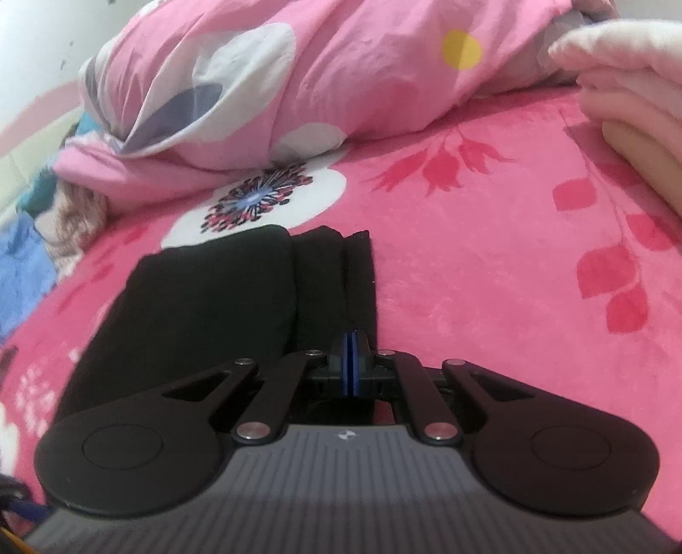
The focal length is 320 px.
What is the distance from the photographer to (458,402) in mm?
75

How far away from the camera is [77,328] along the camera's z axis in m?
0.273

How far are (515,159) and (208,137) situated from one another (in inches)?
12.97

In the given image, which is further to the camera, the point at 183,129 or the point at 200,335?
the point at 183,129

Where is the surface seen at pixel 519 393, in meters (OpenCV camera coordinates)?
(0.045, 0.034, 0.068)

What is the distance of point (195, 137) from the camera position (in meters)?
0.324

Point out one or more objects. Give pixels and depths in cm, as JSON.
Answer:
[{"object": "heaped pink duvet", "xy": [299, 73], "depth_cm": 28.2}]

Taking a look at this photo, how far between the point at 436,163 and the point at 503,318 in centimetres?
19.1

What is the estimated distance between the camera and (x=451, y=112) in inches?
14.53

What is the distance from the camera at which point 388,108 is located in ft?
1.032

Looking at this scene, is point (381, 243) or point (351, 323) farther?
point (381, 243)

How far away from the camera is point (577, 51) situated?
16.9 centimetres

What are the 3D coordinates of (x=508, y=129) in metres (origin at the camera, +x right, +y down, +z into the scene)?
(0.187, -0.154, 0.307)

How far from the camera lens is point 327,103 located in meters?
0.302

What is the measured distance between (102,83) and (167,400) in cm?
51.6

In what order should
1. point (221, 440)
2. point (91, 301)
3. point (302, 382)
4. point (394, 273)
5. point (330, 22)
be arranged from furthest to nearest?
point (91, 301), point (330, 22), point (394, 273), point (302, 382), point (221, 440)

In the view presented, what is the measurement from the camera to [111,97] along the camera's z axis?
330mm

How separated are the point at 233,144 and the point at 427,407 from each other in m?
0.352
